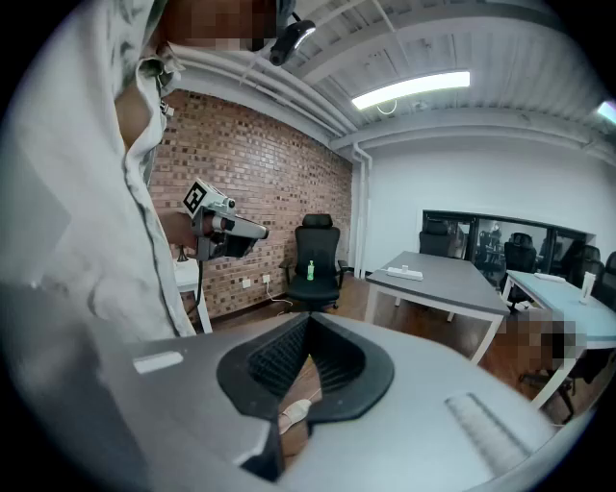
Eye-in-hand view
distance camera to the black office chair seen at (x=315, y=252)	5.3 feet
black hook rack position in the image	no black hook rack in view
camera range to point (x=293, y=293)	4.1 feet
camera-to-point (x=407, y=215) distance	7.0 feet
